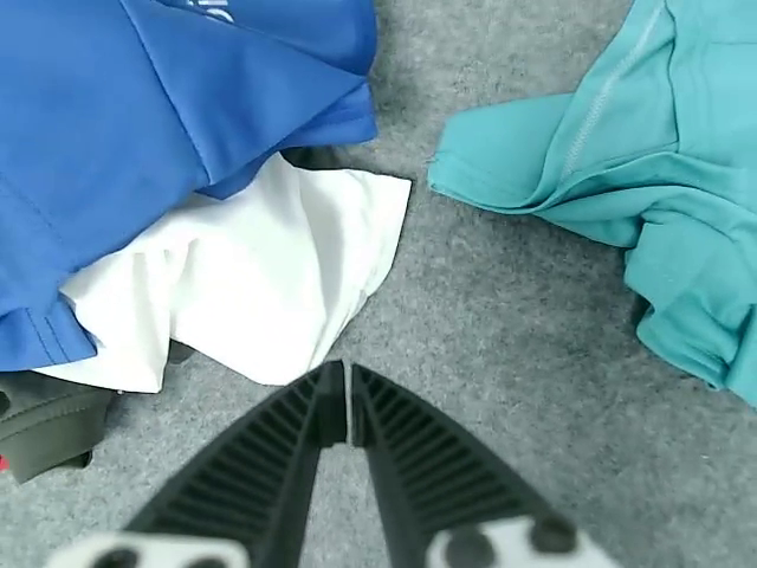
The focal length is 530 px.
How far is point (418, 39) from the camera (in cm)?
30.4
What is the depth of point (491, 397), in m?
0.284
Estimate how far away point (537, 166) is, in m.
0.292
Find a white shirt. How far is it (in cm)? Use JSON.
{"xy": [261, 285], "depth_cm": 22.2}
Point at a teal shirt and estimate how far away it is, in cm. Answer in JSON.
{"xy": [662, 178], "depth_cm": 27.3}
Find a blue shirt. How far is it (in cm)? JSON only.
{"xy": [143, 118], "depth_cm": 17.1}
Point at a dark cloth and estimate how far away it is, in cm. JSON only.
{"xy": [47, 408], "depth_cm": 22.5}
